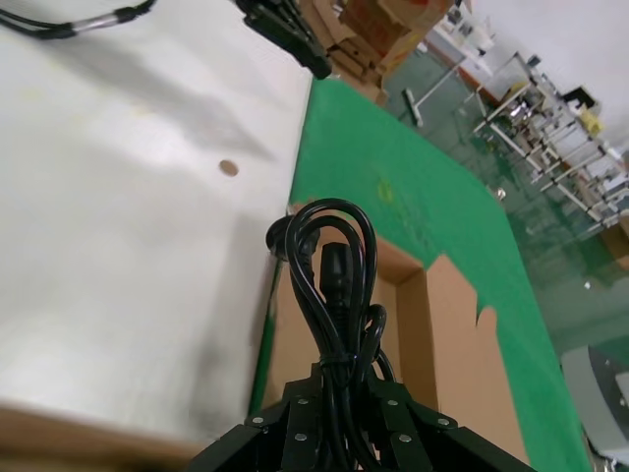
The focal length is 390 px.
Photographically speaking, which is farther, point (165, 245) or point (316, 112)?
point (316, 112)

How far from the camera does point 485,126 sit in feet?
14.624

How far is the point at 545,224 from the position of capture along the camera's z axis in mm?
3874

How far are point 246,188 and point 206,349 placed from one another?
0.220 meters

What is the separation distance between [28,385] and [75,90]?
318 mm

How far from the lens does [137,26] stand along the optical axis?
546 mm

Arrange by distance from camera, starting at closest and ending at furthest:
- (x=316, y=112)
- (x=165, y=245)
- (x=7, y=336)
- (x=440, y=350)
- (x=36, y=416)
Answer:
(x=36, y=416) < (x=7, y=336) < (x=165, y=245) < (x=440, y=350) < (x=316, y=112)

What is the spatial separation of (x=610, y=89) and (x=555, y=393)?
529.2cm

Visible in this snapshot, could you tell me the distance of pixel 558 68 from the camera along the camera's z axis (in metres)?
4.466

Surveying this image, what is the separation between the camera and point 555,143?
4.510 meters

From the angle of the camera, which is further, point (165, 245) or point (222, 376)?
point (165, 245)

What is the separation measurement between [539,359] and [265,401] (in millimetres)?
568

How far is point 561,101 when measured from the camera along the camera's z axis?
12.664 ft

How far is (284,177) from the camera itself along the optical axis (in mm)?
552

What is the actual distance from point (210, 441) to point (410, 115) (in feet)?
11.753

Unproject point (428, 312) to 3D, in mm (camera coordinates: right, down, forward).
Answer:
(140, 93, 484)

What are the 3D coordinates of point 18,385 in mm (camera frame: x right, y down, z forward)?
(-205, 101, 261)

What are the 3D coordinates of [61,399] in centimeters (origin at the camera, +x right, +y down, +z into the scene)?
(-18.2, 11.5, 27.1)

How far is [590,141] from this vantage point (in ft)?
12.936

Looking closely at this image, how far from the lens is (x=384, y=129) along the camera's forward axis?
0.829m

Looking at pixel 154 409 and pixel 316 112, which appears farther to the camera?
pixel 316 112

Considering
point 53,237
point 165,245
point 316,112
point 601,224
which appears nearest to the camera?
point 53,237

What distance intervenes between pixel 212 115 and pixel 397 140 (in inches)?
17.44
